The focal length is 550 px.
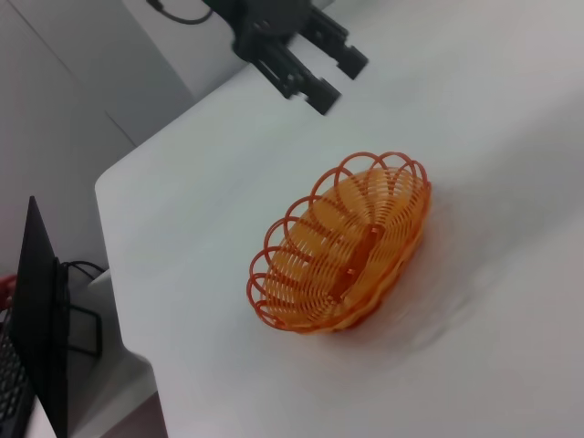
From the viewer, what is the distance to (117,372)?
99.4 cm

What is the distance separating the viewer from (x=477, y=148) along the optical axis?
1.781 ft

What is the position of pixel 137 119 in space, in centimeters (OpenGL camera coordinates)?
(-32.0, 20.0, -110.5)

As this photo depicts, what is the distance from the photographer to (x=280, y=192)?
65.7cm

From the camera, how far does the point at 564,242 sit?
437mm

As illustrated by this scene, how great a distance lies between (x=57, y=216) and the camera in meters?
1.19

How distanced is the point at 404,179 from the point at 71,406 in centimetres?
77.9

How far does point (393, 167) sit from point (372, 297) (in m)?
0.17

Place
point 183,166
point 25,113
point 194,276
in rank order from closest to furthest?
1. point 194,276
2. point 183,166
3. point 25,113

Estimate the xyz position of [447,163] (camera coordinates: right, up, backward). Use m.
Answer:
(0.148, 0.056, -0.549)

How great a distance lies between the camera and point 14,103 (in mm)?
1021

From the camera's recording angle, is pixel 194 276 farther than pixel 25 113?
No

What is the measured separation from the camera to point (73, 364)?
41.64 inches

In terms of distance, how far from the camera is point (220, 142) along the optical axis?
0.81m

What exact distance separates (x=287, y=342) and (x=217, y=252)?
0.584 feet

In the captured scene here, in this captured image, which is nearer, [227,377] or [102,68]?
[227,377]

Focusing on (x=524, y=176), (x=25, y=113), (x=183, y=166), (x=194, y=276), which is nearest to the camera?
(x=524, y=176)

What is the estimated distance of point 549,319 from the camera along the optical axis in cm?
40.4

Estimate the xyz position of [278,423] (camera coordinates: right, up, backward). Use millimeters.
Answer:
(-16, -168, -459)

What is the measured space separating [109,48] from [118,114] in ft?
0.43

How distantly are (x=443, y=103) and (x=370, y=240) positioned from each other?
19.9 centimetres

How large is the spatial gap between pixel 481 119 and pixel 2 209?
985mm

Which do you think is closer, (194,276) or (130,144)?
(194,276)
